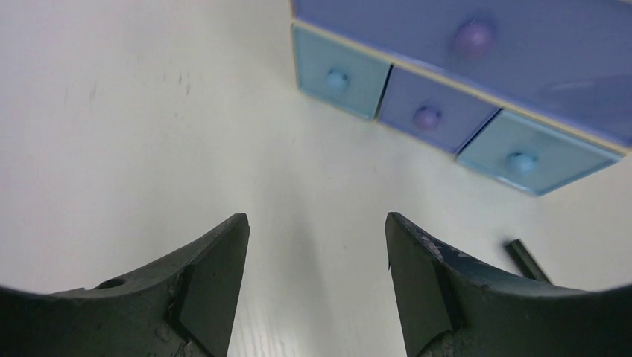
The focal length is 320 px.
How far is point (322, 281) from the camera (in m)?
0.24
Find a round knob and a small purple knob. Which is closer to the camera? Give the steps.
Round knob: at (475, 39), depth ≈ 16.7 cm
Small purple knob: at (426, 118), depth ≈ 24.1 cm
Compare the depths: 16.7 < 24.1
Answer: round knob
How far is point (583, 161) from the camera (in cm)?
20.7
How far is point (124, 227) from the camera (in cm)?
25.3
